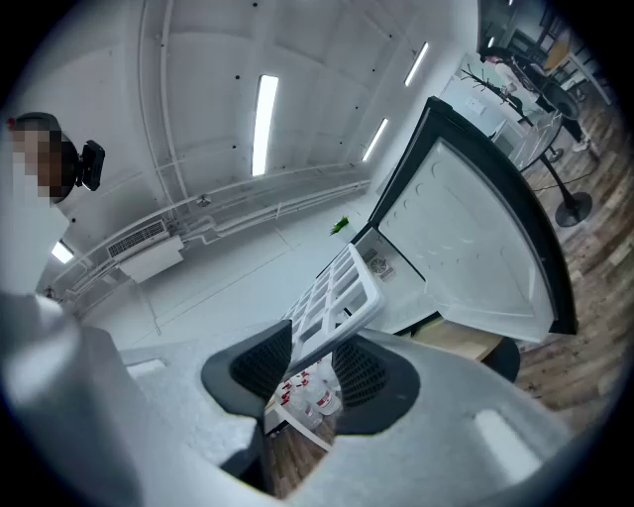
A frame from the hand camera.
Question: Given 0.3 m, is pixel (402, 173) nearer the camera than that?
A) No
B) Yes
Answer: B

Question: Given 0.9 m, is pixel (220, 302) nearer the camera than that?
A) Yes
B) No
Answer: B

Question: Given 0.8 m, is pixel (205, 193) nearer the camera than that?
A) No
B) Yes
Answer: A

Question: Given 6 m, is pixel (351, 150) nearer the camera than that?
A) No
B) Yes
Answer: B

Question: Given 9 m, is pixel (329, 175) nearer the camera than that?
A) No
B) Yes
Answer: B

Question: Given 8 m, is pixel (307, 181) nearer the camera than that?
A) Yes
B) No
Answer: A

